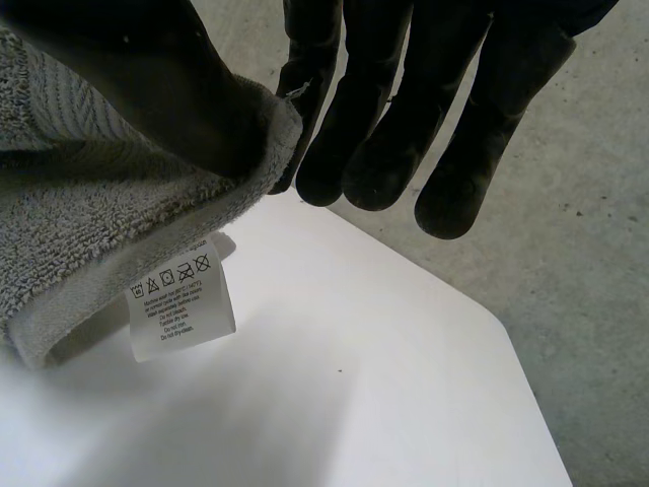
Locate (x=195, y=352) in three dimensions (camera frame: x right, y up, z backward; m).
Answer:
(-0.079, -0.071, -0.252)

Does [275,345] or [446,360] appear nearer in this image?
[275,345]

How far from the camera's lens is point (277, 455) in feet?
0.704

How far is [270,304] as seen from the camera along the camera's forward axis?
34.3cm

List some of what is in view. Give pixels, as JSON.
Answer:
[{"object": "towel", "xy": [92, 213]}, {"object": "white care label", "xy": [184, 298]}]

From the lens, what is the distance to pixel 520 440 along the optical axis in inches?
14.29

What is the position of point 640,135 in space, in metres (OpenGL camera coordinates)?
(0.464, 0.152, -0.574)

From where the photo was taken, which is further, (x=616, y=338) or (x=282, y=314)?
(x=616, y=338)

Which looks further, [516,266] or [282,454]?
[516,266]

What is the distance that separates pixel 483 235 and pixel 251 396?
53.3 cm

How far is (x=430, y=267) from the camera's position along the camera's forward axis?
0.696 metres

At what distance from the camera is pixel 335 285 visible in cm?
44.1

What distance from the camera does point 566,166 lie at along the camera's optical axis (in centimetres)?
60.7

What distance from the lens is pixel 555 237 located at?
63.6 cm

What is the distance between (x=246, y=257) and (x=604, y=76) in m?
0.569

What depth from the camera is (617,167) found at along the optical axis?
1.939ft

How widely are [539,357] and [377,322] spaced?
1.436 feet

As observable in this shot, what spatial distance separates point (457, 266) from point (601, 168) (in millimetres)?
258
